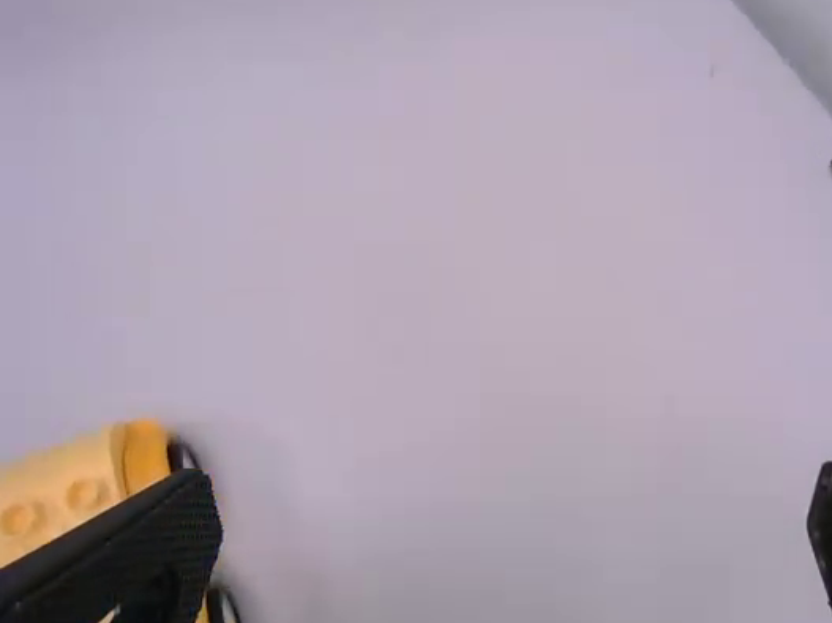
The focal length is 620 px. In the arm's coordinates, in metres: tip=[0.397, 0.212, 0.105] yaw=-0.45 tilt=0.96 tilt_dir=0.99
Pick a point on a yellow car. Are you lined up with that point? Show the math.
Yellow car: at (68, 483)
Going straight down, the gripper lands at: (442, 561)
Offset right in the image ≈ -0.110 m
Offset up in the image ≈ 0.017 m
Image right, in the arm's axes = (cos(yaw), sin(yaw)) = (cos(-0.45), sin(-0.45)) = (0.900, -0.435)
Image up, in the arm's axes = (-sin(yaw), cos(yaw)) = (0.435, 0.900)
Move = offset right × image right + offset up × image up = -0.110 × (0.900, -0.435) + 0.017 × (0.435, 0.900) = (-0.092, 0.063) m
Target = tip + move = (0.397, 0.212) + (-0.092, 0.063) = (0.305, 0.275) m
Length of the move = √((-0.092)² + 0.063²) = 0.112 m
Lined up (within 0.02 m)? 0.112 ≥ 0.02, so no
